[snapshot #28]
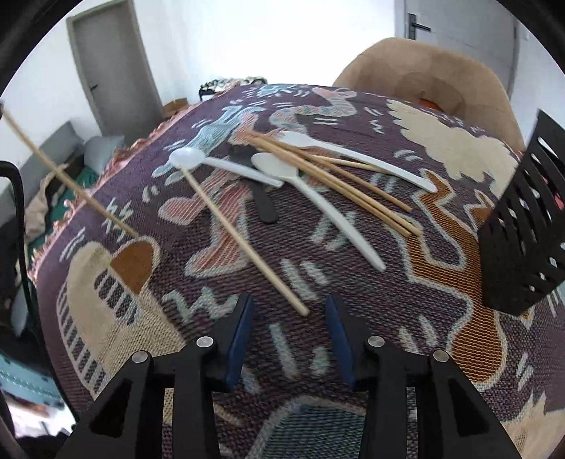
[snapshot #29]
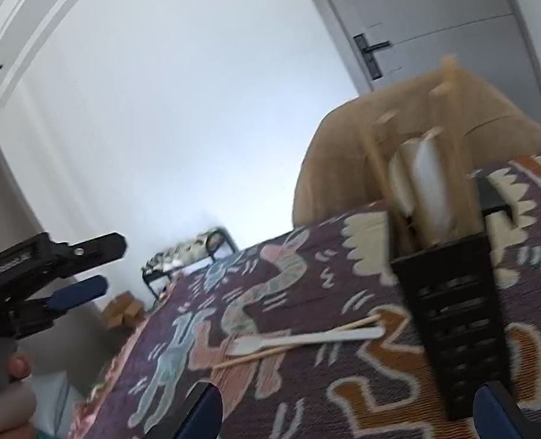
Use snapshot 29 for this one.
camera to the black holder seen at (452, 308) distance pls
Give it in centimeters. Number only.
14.3
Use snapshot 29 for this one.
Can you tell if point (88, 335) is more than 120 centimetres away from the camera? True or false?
true
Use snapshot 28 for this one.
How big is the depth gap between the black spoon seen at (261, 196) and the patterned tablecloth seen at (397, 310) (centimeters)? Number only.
7.1
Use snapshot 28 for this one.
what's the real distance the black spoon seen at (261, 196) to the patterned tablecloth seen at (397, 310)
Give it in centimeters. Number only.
13.2
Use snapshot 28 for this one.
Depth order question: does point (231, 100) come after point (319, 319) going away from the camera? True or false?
true
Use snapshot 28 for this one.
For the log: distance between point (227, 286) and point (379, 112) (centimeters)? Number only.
33.3
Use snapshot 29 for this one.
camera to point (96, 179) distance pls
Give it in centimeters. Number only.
229.2
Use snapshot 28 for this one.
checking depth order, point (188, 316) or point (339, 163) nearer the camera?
point (188, 316)
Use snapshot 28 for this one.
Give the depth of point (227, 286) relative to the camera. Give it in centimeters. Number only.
13.4
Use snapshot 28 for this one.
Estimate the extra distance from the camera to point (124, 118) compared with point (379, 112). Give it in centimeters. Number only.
148.6
